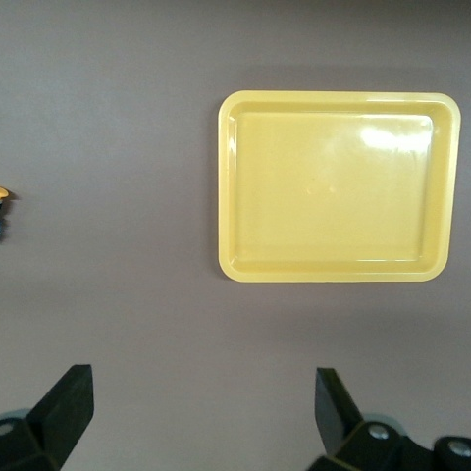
Q: Find the true width of the yellow tray.
a: 0.186m b: 0.336m
A: b: 0.336m
Q: Could you estimate how far the yellow tray is from the camera?
a: 1.365m b: 0.355m c: 0.556m d: 0.871m
A: c: 0.556m
